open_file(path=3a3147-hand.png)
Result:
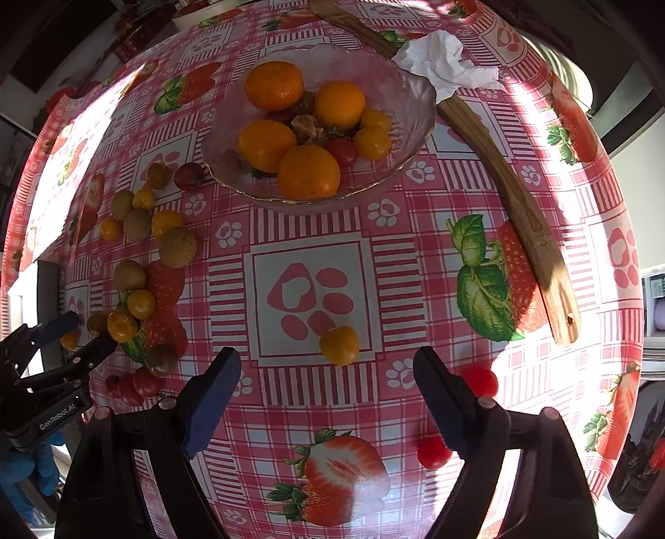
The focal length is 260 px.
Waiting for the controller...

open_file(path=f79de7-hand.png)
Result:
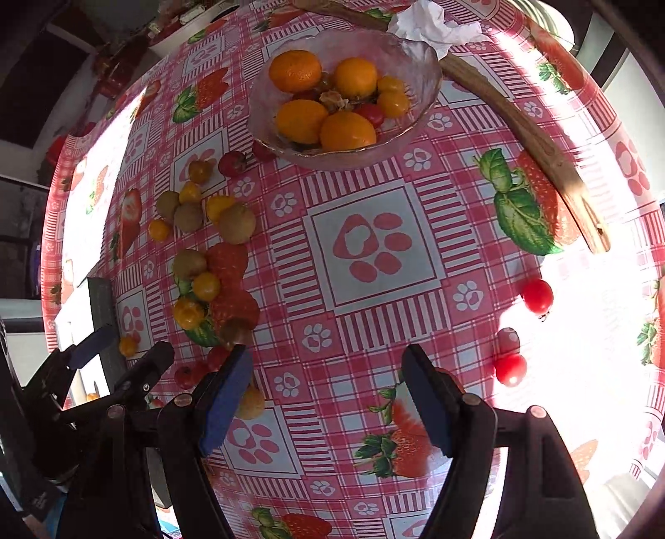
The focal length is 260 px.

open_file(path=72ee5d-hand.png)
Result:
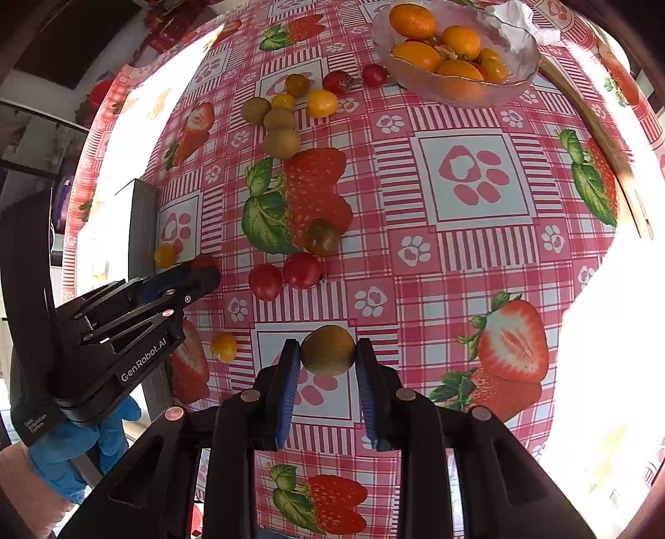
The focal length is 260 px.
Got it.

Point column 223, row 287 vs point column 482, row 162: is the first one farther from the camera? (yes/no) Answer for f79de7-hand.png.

yes

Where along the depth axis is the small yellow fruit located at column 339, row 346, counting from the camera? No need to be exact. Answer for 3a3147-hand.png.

about 124 millimeters

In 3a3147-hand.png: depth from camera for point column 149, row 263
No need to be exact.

about 160 millimeters

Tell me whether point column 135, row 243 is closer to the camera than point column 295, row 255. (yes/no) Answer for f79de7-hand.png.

no

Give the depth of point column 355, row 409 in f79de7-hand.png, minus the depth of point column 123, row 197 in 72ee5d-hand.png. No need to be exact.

-72 millimeters

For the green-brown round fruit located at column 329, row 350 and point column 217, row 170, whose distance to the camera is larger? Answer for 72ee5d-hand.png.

point column 217, row 170

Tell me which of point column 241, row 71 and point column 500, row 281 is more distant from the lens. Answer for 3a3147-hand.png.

point column 241, row 71

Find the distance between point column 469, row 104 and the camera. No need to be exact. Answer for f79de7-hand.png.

about 137 millimeters

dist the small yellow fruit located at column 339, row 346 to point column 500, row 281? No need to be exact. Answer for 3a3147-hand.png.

about 106 millimeters

